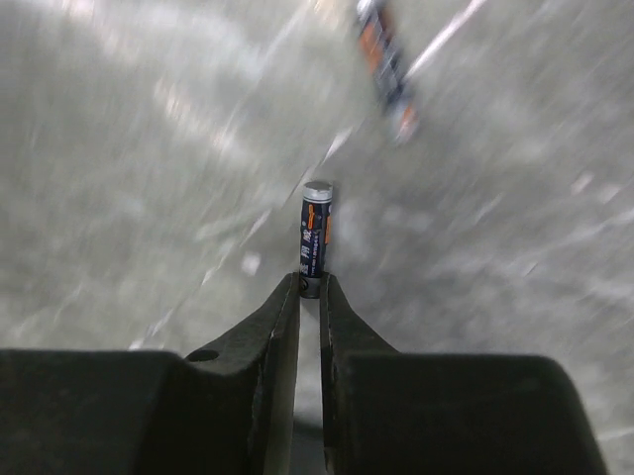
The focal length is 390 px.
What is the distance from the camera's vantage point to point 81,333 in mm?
166

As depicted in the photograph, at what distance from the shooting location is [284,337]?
3.49 inches

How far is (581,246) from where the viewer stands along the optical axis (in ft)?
0.47

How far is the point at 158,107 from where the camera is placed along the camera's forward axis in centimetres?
12.8

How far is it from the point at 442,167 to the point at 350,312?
6.2 centimetres

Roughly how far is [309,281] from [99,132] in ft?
0.29

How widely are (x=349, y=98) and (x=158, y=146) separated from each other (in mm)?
67

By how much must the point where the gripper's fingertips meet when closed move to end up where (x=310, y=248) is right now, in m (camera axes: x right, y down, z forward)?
(0.001, -0.014, -0.014)

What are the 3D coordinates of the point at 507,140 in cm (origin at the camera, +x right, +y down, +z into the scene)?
(6.1, -3.2, 12.8)

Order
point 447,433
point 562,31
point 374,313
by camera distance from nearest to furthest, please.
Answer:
point 447,433
point 562,31
point 374,313

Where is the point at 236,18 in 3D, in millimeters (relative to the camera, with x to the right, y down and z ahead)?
(-27, -66, 117)

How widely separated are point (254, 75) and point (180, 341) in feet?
0.37

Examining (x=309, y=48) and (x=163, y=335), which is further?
(x=163, y=335)

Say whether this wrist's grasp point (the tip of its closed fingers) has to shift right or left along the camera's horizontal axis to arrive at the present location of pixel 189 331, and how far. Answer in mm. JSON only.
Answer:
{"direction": "left", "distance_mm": 51}

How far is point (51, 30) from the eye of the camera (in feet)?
0.40

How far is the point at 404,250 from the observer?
0.14 meters

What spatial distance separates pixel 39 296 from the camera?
0.16 m

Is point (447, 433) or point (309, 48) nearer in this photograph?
point (447, 433)

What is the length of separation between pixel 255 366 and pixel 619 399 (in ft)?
0.60

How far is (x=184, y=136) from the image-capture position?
0.13 m

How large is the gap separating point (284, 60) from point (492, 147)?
7.4cm

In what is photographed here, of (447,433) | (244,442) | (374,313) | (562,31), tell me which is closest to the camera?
(447,433)

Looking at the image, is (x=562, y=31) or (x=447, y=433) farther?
(x=562, y=31)

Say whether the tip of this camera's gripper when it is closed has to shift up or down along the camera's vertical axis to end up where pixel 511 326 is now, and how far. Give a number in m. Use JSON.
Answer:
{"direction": "down", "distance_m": 0.018}

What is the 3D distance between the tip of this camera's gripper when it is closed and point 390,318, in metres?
0.04

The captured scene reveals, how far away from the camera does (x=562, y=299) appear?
150 mm

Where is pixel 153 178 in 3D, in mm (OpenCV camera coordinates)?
(-61, -20, 138)
